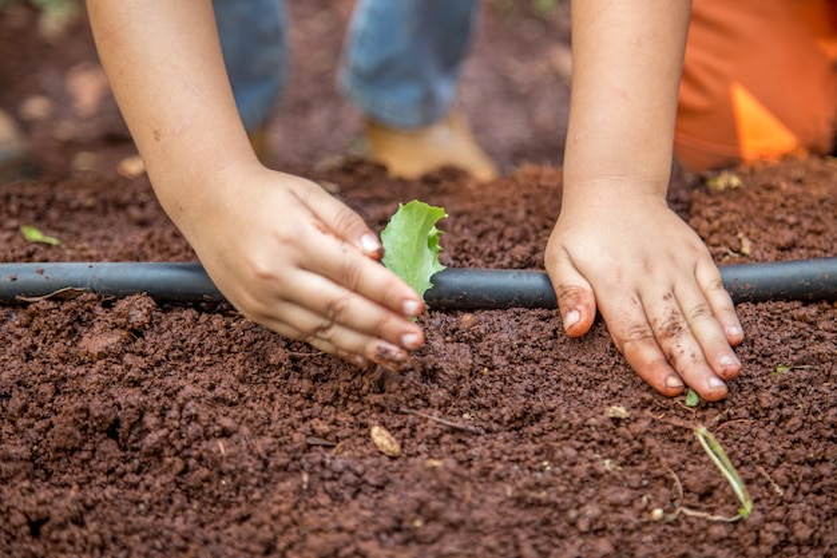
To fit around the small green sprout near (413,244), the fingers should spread 4 centimeters.
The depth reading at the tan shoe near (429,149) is 123 centimeters.
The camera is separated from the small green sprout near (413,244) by 76 centimeters.
